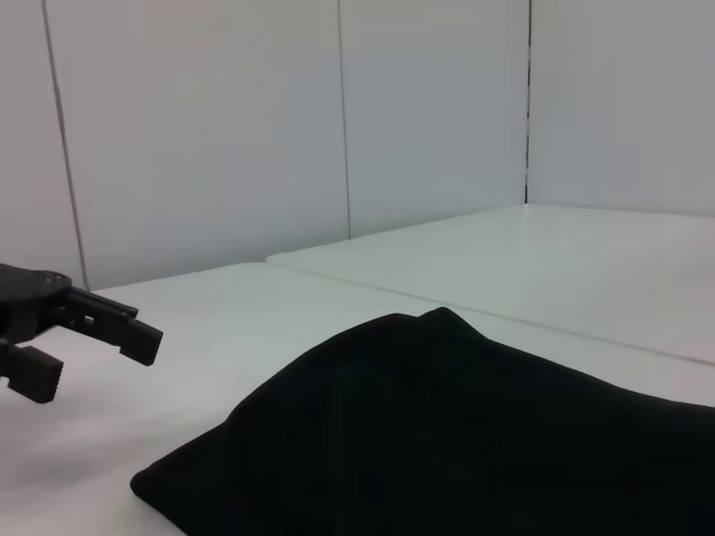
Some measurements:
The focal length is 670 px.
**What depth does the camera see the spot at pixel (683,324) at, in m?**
Around 0.554 m.

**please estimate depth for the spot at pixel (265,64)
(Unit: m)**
Depth: 0.889 m.

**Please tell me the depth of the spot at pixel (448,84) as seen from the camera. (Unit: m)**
About 1.086 m.

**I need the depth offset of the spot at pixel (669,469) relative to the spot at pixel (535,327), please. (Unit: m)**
Something like -0.239 m.

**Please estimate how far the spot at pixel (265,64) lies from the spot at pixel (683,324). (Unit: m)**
Around 0.601 m.

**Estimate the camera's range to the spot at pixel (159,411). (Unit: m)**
0.429 m, roughly.

